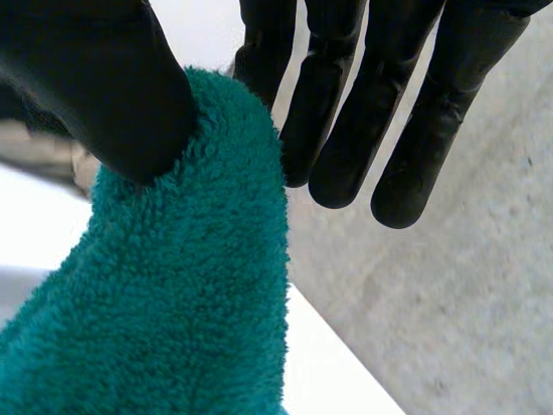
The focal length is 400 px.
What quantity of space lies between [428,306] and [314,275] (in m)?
0.218

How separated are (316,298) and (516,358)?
336mm

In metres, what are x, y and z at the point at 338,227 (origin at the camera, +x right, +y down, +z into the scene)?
(0.117, 0.038, 0.754)

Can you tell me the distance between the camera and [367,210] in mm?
729

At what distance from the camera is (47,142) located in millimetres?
501

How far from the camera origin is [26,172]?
1.714ft

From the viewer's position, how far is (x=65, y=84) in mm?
64

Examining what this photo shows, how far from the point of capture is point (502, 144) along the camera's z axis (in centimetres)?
62.1

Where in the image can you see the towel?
(170,342)

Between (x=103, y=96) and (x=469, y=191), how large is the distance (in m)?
0.665

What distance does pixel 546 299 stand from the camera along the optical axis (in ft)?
1.834

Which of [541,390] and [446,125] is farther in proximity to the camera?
[541,390]

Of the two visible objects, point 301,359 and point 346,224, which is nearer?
point 301,359

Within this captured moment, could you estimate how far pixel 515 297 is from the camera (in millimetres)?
581

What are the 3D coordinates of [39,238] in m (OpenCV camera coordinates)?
(-0.263, 0.035, 0.436)

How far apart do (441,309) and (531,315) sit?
0.123m

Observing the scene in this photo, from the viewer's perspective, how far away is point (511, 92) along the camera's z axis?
0.625 m
